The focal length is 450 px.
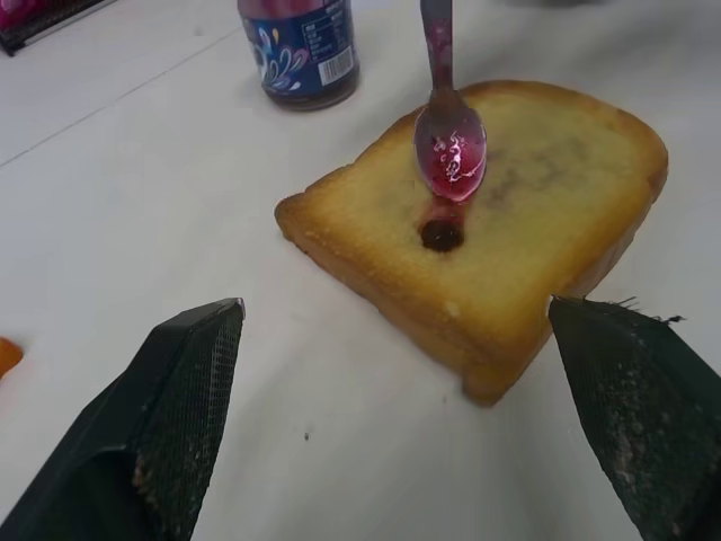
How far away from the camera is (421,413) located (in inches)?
5.45

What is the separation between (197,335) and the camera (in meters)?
0.077

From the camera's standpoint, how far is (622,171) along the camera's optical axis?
16.1 cm

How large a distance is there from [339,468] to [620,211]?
126mm

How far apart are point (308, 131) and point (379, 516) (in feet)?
0.613

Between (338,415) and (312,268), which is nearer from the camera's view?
(338,415)

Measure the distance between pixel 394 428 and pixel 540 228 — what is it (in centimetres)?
8.2

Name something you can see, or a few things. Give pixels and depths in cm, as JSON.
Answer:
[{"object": "spoon", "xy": [447, 134], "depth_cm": 15.8}, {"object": "bread slice", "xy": [496, 220], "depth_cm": 15.4}]

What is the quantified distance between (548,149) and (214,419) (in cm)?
15.5

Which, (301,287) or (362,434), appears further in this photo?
(301,287)

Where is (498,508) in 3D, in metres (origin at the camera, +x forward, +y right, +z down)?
(0.117, 0.037, 0.063)

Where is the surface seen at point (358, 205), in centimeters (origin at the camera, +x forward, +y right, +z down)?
(16.9, 0.0, -2.6)

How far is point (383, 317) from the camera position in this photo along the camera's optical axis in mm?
162

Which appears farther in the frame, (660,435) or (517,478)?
(517,478)

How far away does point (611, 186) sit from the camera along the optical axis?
15.8 centimetres

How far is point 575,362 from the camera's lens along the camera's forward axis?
0.296 feet

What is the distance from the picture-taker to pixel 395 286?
0.476 ft

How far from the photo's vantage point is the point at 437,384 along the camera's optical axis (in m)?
0.143
